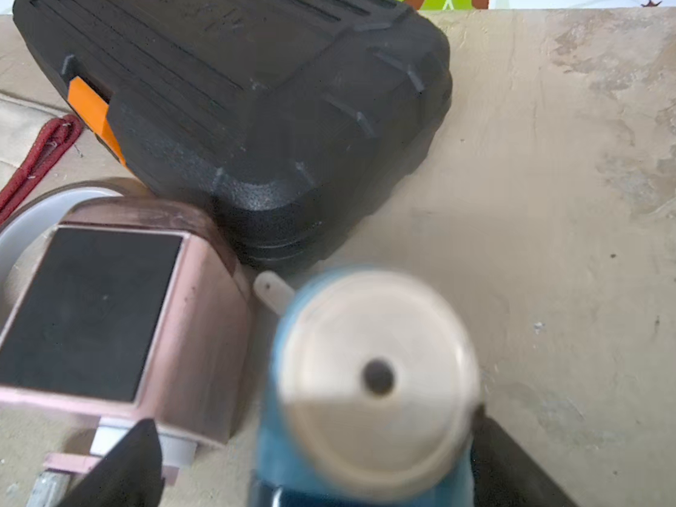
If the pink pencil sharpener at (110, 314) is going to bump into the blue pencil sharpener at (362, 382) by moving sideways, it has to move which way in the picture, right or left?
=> Right.
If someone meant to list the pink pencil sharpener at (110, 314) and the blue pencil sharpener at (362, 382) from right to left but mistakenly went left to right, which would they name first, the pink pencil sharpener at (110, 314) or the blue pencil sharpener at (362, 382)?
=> The pink pencil sharpener.
